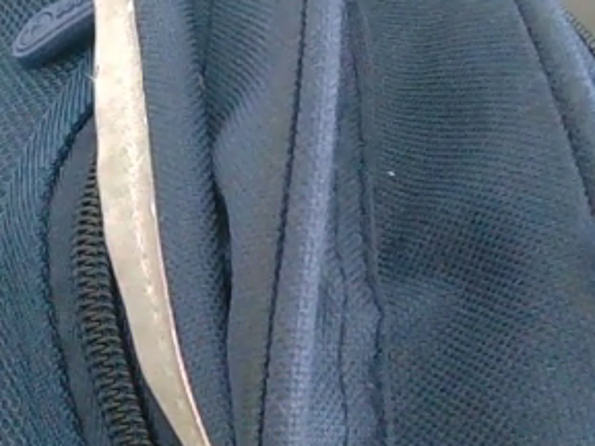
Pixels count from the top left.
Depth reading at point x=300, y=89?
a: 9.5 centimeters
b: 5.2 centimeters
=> a: 9.5 centimeters
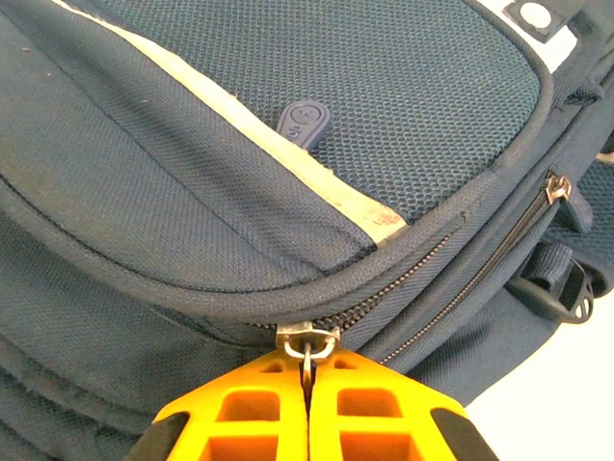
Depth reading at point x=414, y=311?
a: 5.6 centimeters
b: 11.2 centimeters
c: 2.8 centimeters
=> b: 11.2 centimeters
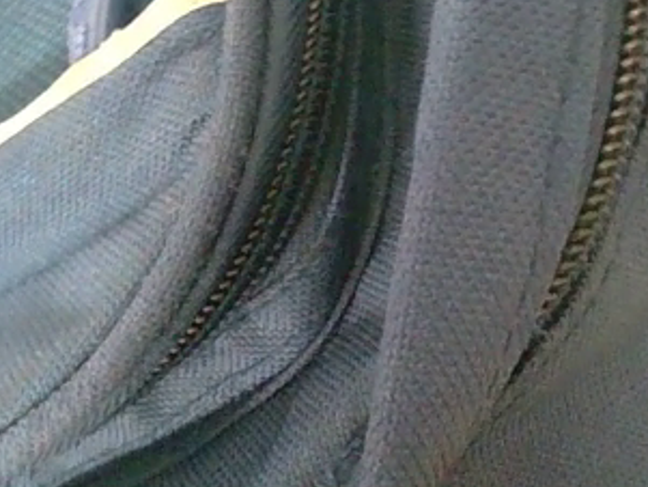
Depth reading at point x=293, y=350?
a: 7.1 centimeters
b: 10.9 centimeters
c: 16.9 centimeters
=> b: 10.9 centimeters
